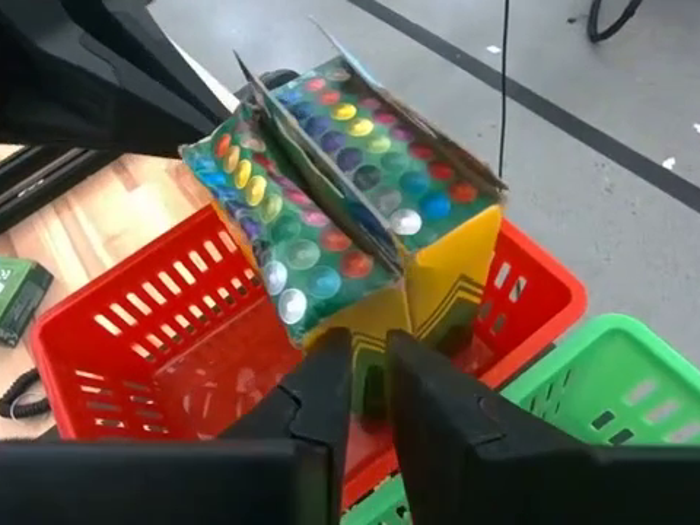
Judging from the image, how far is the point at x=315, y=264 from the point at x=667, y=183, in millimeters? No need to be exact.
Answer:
They're about 1565 mm apart.
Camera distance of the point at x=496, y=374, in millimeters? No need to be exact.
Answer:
Somewhere near 131 mm.
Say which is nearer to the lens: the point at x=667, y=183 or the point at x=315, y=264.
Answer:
The nearer one is the point at x=315, y=264.
